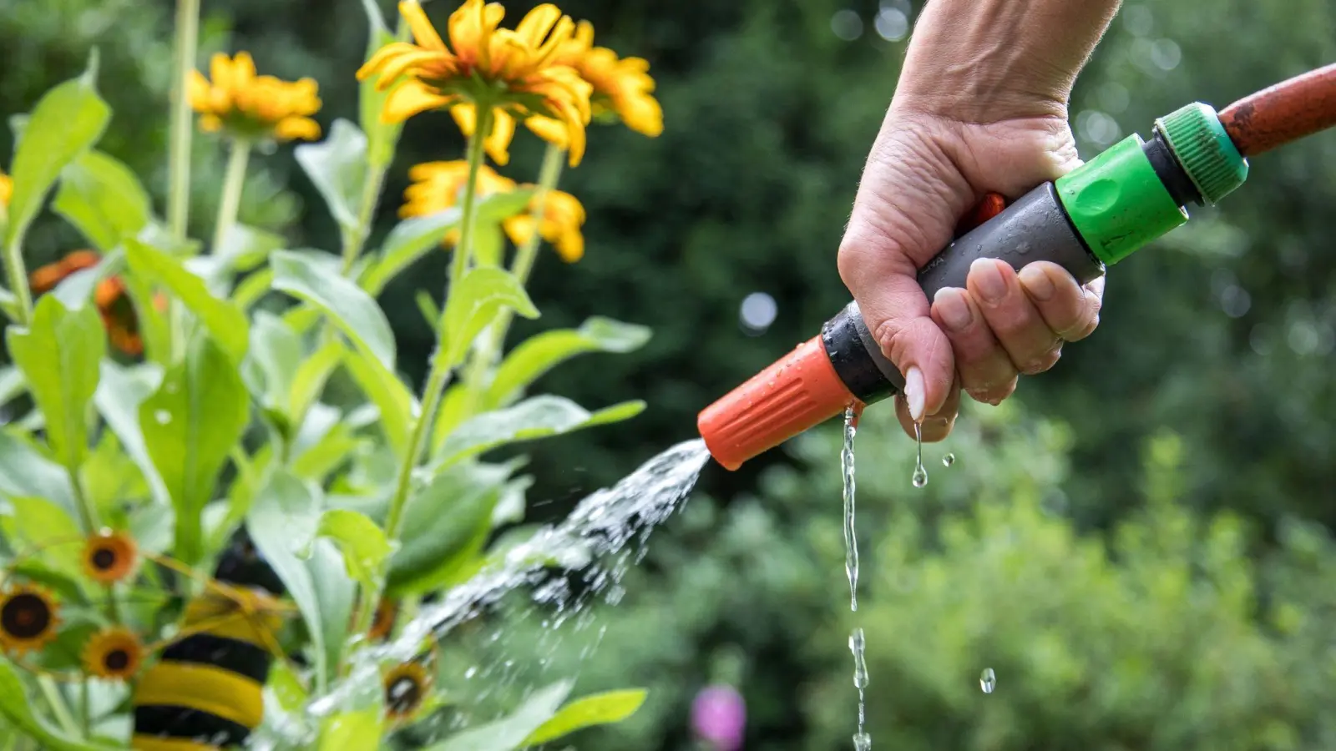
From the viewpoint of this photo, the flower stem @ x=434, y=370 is 70.7 centimeters away.
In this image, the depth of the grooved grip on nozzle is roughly 68.8 centimeters.
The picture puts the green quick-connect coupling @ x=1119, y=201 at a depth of 63.0 centimeters.
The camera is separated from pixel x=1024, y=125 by 70.3 centimeters.
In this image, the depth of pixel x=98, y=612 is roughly 78.3 centimeters.
